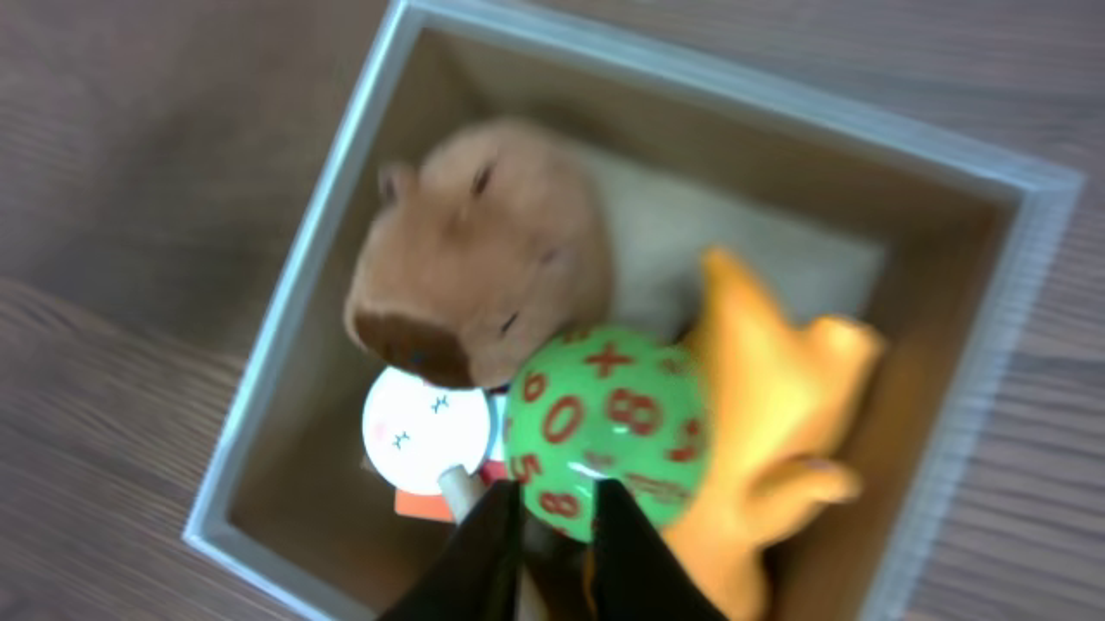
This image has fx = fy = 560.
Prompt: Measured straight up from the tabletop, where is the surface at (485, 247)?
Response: 0.104 metres

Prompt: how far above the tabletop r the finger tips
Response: 0.160 metres

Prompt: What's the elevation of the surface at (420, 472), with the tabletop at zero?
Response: 0.063 metres

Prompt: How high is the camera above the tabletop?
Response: 0.255 metres

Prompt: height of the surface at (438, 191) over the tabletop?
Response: 0.099 metres

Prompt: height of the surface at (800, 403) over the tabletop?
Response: 0.062 metres

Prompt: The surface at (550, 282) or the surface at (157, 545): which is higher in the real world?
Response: the surface at (550, 282)

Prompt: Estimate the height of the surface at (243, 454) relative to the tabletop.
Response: 0.098 metres

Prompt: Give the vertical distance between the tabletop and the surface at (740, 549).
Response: 0.061 metres

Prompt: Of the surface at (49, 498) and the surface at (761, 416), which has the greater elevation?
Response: the surface at (761, 416)

